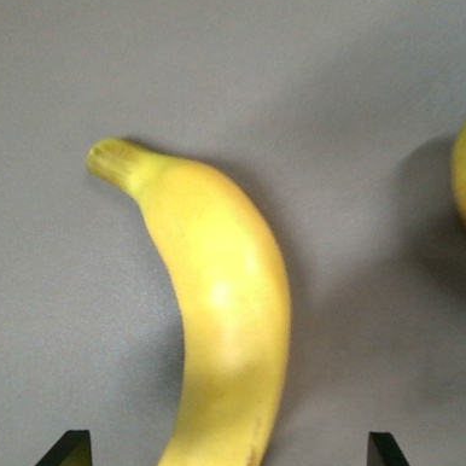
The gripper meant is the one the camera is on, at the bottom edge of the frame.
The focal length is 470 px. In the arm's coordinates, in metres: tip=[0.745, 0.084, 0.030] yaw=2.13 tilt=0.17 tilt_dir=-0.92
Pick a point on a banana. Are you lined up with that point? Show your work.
Banana: pixel (220, 385)
Spot straight below the gripper: (229, 457)
Offset right in the picture ~ -0.001 m
Offset up in the picture ~ 0.029 m
Picture right, in the arm's axes = (cos(yaw), sin(yaw)) = (cos(2.13), sin(2.13)) = (-0.531, 0.848)
Picture up, in the arm's axes = (-sin(yaw), cos(yaw)) = (-0.848, -0.531)
Move = offset right * picture right + offset up * picture up = -0.001 * (-0.531, 0.848) + 0.029 * (-0.848, -0.531) = (-0.024, -0.016) m
Goal = tip + move = (0.745, 0.084) + (-0.024, -0.016) = (0.721, 0.068) m
Distance to move = sqrt((-0.024)**2 + (-0.016)**2) = 0.029 m
Lined up (within 0.02 m)? 0.029 >= 0.02, so no
